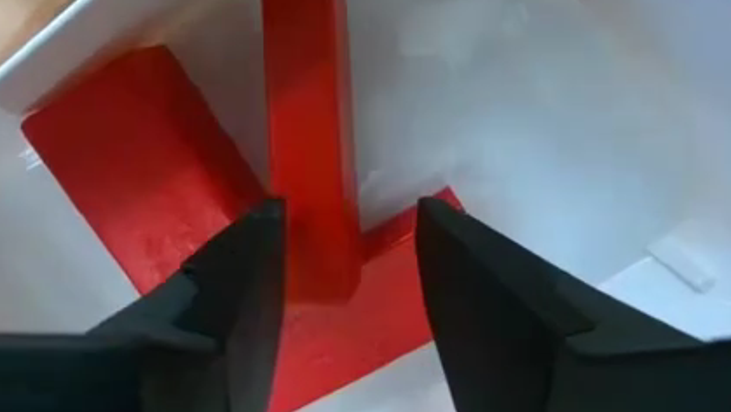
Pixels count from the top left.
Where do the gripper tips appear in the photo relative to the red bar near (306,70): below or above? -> below
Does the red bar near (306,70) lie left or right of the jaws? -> left
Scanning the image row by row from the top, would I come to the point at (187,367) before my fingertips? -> no
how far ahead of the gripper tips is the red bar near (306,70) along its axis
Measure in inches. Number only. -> 0.7
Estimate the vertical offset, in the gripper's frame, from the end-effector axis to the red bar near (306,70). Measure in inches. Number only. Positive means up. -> 1.0
